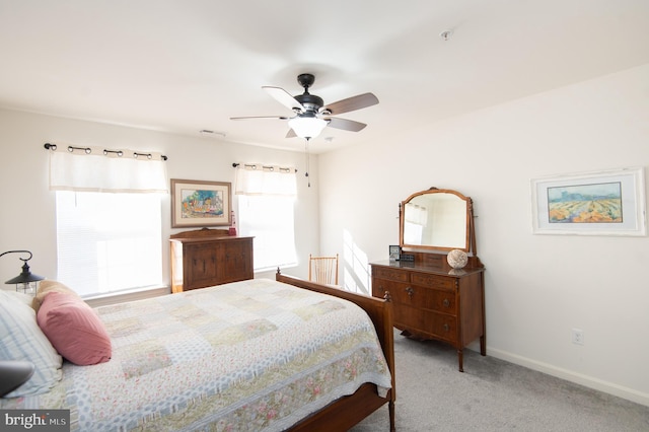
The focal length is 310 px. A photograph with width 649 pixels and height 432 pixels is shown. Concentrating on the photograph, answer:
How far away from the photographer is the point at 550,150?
2793 millimetres

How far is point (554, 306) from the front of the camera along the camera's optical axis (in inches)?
110

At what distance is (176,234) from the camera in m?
3.86

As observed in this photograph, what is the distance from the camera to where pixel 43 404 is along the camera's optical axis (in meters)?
1.15

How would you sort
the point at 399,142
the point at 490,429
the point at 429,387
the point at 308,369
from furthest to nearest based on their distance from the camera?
1. the point at 399,142
2. the point at 429,387
3. the point at 490,429
4. the point at 308,369

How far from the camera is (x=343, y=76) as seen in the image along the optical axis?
7.79ft

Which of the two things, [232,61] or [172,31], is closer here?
[172,31]

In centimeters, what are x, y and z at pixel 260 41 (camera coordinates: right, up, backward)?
(-39, 107, -190)

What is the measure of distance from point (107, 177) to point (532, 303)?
4.54 metres

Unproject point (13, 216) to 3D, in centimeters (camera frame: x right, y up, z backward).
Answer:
(-294, 0, -293)

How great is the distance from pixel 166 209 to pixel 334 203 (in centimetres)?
244

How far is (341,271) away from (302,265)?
0.65 metres

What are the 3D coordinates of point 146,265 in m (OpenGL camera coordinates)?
(-2.10, -0.58, -3.66)

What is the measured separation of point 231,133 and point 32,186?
2041mm

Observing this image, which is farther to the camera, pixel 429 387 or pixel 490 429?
pixel 429 387

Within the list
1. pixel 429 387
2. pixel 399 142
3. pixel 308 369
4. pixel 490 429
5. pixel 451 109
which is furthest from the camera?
pixel 399 142

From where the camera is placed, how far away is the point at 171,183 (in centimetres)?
383

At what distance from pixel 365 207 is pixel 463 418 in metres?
2.80

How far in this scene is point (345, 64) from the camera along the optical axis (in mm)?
2193

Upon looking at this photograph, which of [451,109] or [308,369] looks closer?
[308,369]

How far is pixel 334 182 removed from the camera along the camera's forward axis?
5.02 m

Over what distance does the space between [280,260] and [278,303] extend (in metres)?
2.57

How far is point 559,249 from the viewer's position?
277 centimetres
